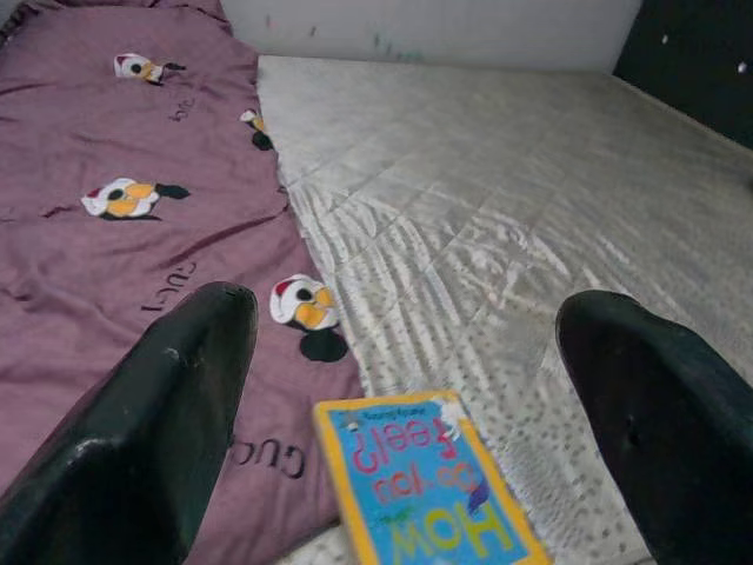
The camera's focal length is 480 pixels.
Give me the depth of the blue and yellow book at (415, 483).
~404 mm
